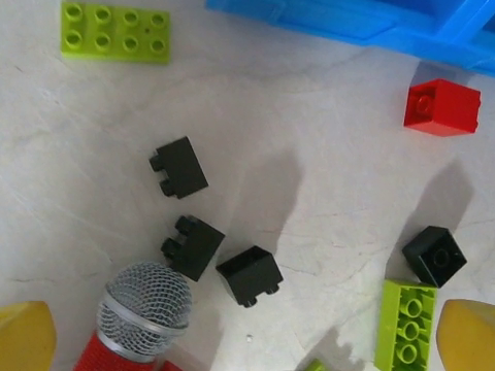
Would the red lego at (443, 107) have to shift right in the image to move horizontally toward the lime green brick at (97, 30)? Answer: No
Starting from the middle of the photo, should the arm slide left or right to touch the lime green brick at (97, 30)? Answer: Left
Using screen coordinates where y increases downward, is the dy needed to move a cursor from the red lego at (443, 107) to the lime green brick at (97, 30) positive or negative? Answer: Negative
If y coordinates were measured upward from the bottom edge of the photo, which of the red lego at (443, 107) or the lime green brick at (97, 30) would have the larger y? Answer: The lime green brick
